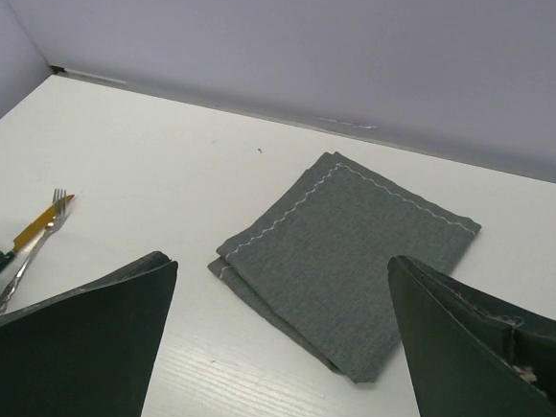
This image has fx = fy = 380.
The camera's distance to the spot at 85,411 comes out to 3.4 in.
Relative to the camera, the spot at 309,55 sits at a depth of 22.3 in.
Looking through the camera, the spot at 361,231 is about 19.8 in away.
